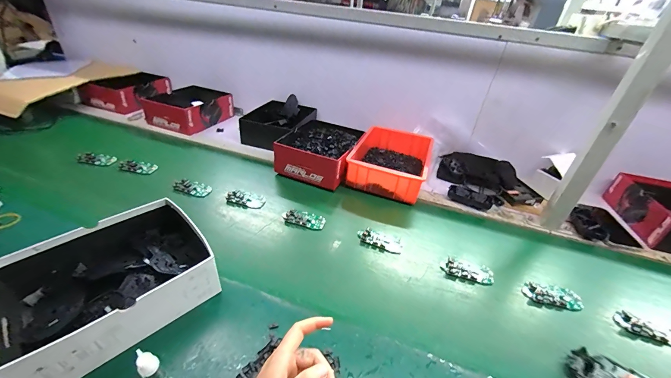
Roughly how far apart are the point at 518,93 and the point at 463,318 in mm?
670

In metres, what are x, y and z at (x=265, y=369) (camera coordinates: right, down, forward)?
(-0.079, 0.203, 0.325)

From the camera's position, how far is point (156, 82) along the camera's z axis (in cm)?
111.5

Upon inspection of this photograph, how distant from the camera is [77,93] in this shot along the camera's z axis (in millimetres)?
1025

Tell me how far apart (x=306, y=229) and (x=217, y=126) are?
0.63m

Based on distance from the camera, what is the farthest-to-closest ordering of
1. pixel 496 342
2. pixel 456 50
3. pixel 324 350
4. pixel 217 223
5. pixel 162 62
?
pixel 162 62, pixel 456 50, pixel 217 223, pixel 496 342, pixel 324 350

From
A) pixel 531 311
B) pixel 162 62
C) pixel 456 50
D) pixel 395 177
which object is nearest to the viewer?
pixel 531 311

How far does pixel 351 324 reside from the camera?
0.47 metres

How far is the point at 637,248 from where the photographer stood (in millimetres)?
674

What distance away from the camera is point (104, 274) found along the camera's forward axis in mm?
458

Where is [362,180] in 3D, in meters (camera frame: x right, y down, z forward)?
(0.071, -0.023, 0.750)

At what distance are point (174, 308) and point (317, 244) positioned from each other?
0.28 m

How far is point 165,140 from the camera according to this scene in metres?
0.93

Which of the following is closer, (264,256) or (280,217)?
(264,256)

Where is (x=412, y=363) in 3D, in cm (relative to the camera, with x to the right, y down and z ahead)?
(11.3, 25.5, 42.2)

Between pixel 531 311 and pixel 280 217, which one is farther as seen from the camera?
pixel 280 217

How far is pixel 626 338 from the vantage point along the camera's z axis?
49.8 centimetres

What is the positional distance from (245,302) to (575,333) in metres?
0.56

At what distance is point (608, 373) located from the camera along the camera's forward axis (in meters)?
0.42

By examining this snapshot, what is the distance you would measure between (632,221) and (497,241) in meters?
0.41

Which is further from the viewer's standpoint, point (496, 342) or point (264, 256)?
point (264, 256)

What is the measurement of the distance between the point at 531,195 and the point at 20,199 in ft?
4.14

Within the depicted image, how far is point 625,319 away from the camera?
515mm
